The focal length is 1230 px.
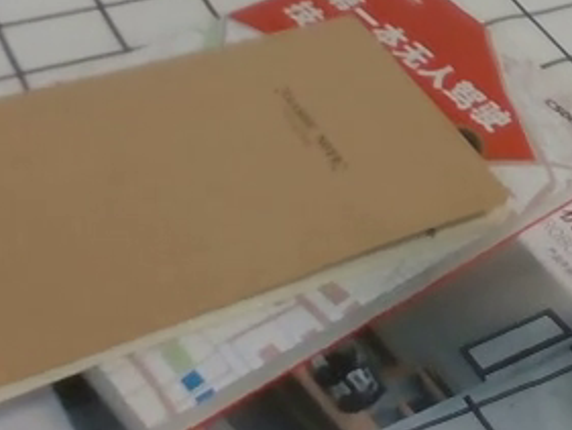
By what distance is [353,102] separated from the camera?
48.9cm

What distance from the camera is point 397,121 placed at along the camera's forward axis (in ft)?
1.582

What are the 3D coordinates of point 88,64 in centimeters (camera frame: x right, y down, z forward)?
(-8.6, -6.6, 55.2)

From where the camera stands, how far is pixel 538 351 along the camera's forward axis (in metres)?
0.440

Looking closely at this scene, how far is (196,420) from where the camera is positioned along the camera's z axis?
0.406 metres

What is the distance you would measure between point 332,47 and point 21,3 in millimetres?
156

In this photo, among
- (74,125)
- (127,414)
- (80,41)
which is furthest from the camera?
(80,41)

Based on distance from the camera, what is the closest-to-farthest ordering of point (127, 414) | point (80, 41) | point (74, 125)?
point (127, 414) < point (74, 125) < point (80, 41)

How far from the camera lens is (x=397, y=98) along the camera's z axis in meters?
0.491

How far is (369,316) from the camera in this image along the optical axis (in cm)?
43.7

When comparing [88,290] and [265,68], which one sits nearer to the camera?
[88,290]

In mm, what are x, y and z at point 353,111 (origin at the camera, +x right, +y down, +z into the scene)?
(26, -41, 486)

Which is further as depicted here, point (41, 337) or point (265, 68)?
point (265, 68)

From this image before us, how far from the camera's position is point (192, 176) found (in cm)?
45.8

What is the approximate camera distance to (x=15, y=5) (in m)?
0.579

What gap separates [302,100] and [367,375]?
12.0cm

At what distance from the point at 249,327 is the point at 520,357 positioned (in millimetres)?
99

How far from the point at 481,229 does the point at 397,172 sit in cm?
3.8

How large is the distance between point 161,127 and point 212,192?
0.041m

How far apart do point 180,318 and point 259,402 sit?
4.0 cm

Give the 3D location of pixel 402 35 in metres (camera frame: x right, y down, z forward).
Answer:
(0.051, -0.080, 0.548)

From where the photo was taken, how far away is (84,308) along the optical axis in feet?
1.361

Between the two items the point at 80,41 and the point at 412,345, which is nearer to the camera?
the point at 412,345
